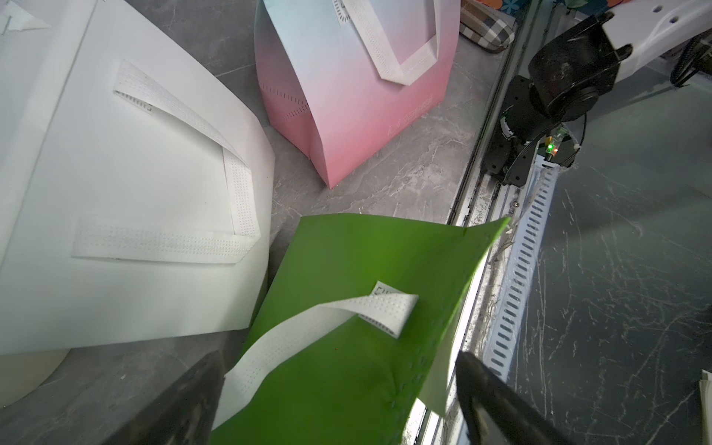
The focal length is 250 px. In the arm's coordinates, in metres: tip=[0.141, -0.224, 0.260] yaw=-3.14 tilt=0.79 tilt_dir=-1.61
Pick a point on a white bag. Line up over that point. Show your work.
White bag: at (137, 246)
Spot straight below the gripper: (339, 346)
Gap right in the picture ~ -0.145 m
Gap up in the picture ~ 0.060 m
Picture right, in the arm's axes = (cos(yaw), sin(yaw)) = (cos(-3.14), sin(-3.14)) = (-1.000, -0.002)
Picture up, in the arm's axes = (-sin(yaw), cos(yaw)) = (0.002, -1.000)
Move = gap right * picture right + gap up * picture up = -0.145 * (-1.000, -0.002) + 0.060 * (0.002, -1.000) = (0.145, -0.060) m
Target = tip + move = (0.141, -0.224) + (0.145, -0.060) = (0.286, -0.284) m
Distance to move = sqrt(0.145**2 + (-0.060)**2) = 0.157 m
Lined up before the move (within 0.02 m)? 0.157 >= 0.02, so no
